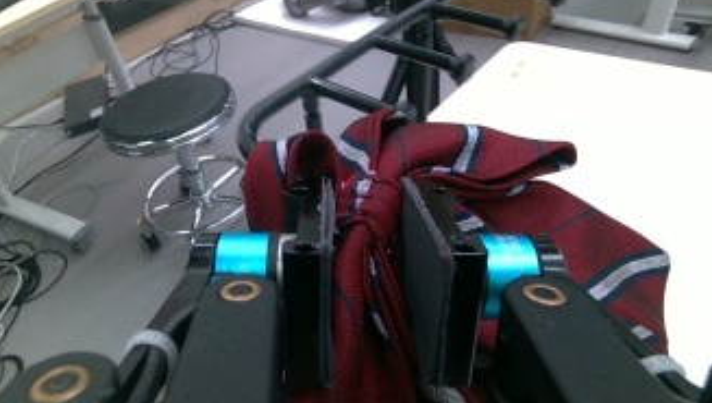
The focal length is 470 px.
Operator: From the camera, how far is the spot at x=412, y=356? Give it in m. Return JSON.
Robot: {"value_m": 0.093}
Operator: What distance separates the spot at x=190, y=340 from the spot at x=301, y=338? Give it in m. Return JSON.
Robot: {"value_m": 0.025}
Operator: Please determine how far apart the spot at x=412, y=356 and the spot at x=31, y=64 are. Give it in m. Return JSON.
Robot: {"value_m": 1.753}
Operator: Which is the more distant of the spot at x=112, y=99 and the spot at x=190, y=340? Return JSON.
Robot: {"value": "spot at x=112, y=99"}
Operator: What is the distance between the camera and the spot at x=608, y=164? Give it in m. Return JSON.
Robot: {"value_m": 0.424}
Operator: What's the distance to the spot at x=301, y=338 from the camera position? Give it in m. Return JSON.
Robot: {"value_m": 0.080}
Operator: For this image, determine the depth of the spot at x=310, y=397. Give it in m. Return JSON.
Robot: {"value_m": 0.082}
